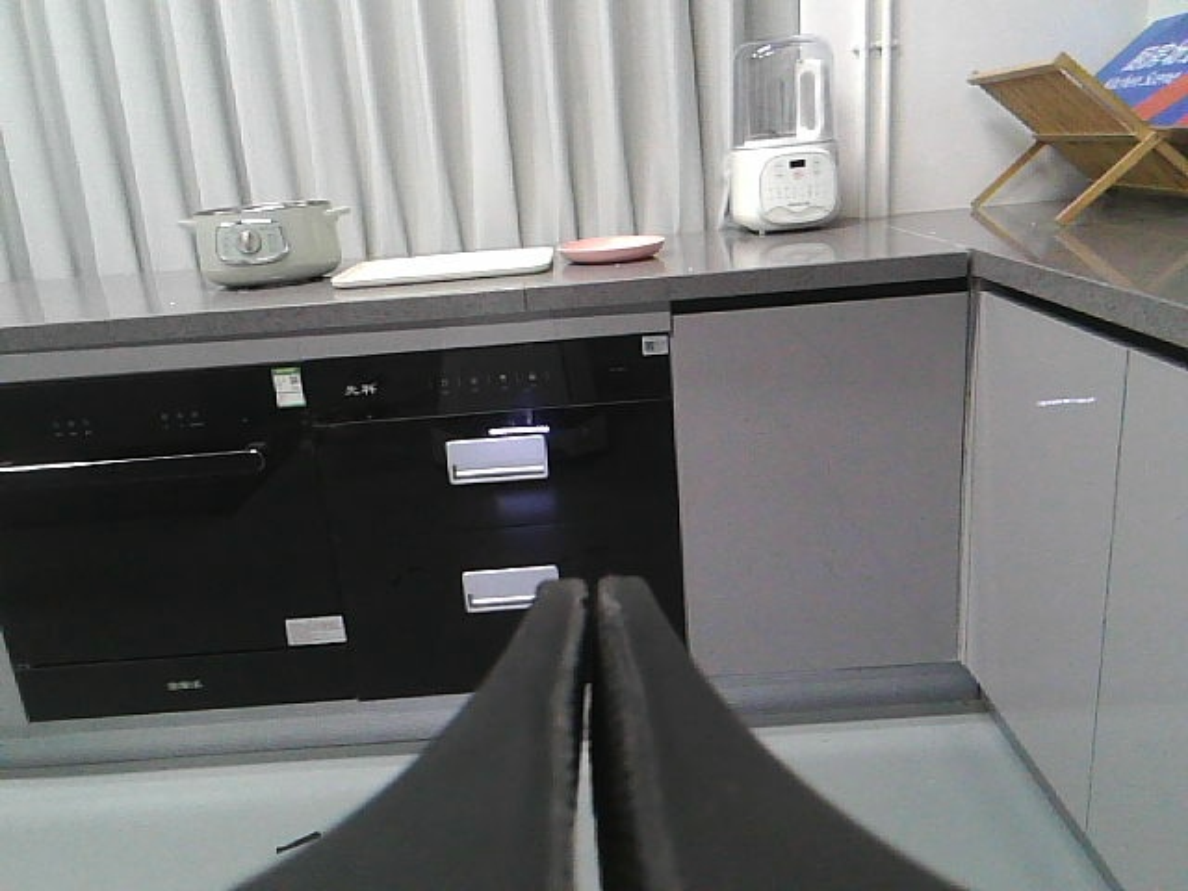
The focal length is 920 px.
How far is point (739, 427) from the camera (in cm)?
151.0
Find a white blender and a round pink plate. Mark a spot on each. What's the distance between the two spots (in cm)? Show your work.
White blender: at (784, 142), depth ≈ 180.2 cm
Round pink plate: at (613, 245), depth ≈ 165.4 cm
Offset across the image ≈ 40.7 cm
Depth offset = 180.2 - 165.4 = 14.8 cm
Total distance = √(offset across the image² + depth offset²) = √(40.7² + 14.8²) = 43.3 cm
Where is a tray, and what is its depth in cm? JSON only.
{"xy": [442, 264], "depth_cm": 173.4}
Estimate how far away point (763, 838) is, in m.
0.065
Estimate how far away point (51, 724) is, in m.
1.684
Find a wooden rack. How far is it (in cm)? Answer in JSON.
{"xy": [1084, 121], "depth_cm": 161.8}
